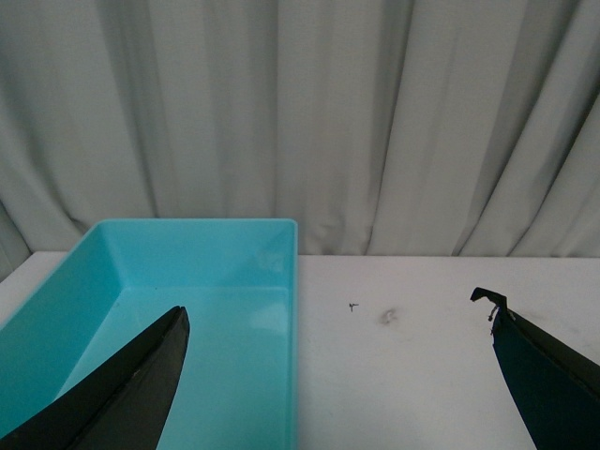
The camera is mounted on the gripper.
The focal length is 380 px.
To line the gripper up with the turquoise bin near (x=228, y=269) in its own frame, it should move 0.100m left and 0.215m down.
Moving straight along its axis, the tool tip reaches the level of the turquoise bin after 0.315m.
